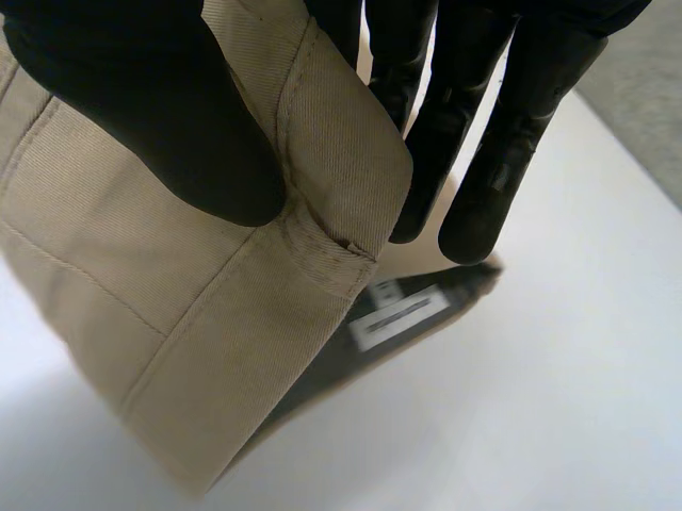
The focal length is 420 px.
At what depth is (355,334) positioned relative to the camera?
0.231 m

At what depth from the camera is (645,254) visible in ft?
1.435

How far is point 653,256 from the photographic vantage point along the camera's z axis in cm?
44.5

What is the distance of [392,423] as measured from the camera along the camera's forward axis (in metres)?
0.214

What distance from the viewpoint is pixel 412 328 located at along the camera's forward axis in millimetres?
250

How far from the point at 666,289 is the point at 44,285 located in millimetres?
515

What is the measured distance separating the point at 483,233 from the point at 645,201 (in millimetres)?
533

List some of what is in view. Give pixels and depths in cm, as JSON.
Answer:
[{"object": "white label", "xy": [400, 315], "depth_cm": 25.0}]

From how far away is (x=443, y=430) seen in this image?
22.5cm

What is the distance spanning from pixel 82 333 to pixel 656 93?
68.4cm

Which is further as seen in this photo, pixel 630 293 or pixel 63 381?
pixel 630 293

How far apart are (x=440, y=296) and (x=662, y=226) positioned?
0.400m

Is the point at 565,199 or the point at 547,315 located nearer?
the point at 547,315

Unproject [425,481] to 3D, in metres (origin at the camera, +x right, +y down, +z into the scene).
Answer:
(0.044, 0.114, 0.206)

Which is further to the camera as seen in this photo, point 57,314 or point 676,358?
point 676,358

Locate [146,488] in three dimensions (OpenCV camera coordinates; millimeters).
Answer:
(-71, 88, 156)

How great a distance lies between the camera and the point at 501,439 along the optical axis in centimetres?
23.9

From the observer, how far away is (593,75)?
1.934ft
